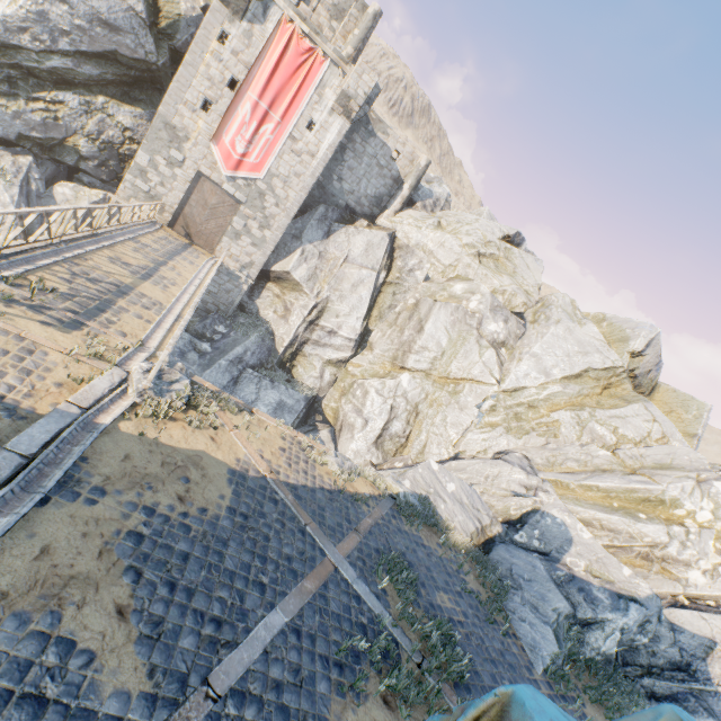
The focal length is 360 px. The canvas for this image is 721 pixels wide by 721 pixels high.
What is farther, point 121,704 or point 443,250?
point 443,250

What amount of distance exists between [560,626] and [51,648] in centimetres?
1126

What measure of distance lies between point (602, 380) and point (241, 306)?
23.6m

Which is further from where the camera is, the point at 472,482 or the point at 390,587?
the point at 472,482

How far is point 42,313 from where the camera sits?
25.9 ft

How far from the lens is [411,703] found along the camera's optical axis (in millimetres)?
5621

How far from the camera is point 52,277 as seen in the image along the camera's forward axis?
9.40 m

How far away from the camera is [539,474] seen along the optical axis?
52.0 feet

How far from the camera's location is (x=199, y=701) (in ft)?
13.2

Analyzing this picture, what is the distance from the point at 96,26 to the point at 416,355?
24.4 meters

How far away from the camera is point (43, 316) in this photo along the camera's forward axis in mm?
7863

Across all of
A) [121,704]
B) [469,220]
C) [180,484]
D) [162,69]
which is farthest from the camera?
[469,220]

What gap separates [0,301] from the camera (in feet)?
24.3

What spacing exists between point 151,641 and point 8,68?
27.1 metres

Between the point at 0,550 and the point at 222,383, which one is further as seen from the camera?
the point at 222,383

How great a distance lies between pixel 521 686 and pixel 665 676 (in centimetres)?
1288

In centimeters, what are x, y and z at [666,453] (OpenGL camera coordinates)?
(1384, -421, -1631)

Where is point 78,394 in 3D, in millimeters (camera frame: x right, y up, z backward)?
(-5113, -623, -6531)

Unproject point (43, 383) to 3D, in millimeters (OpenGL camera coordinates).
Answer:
(-5835, -425, -6633)

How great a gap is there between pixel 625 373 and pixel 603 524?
434 inches

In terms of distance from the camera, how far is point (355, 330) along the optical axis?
2508 cm

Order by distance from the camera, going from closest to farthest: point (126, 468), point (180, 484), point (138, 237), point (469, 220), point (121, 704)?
point (121, 704), point (126, 468), point (180, 484), point (138, 237), point (469, 220)

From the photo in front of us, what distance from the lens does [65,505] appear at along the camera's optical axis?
4.94 m
